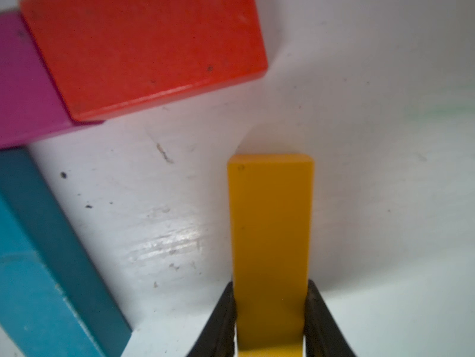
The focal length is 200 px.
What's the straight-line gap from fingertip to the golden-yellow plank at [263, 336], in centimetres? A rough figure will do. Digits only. 2
